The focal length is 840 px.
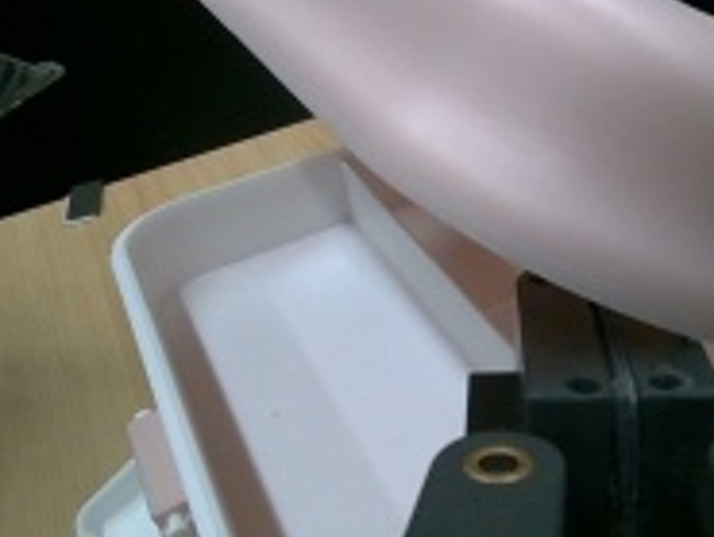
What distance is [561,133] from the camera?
0.251 ft

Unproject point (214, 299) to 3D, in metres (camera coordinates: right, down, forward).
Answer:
(-0.044, 0.010, 0.281)

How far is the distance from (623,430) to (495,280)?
0.184 metres

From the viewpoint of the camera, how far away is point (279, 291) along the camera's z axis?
278 mm

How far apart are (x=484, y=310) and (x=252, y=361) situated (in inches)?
2.70

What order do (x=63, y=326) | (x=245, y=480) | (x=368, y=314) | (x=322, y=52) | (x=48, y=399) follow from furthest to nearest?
1. (x=63, y=326)
2. (x=48, y=399)
3. (x=368, y=314)
4. (x=245, y=480)
5. (x=322, y=52)

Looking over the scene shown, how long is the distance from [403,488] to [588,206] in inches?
5.48

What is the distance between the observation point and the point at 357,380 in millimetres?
238

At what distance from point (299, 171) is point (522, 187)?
0.717 ft

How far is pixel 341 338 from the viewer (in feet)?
0.838

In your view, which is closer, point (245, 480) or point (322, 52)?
point (322, 52)

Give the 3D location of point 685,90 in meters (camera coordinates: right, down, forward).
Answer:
(0.029, -0.016, 0.070)

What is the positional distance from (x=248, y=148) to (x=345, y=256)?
1.158 feet

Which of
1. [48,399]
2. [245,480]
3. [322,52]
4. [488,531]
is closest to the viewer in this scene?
[488,531]

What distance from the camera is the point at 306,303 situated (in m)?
0.271

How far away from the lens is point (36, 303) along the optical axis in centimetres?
50.5

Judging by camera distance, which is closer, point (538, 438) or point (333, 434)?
point (538, 438)

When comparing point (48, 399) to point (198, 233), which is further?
point (48, 399)

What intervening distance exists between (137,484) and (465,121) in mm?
164

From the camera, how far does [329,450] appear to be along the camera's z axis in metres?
0.218

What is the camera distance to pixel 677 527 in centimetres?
7.6

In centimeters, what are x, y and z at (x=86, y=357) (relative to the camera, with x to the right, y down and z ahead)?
(-13.2, 4.4, 45.4)

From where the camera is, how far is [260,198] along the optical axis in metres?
0.292
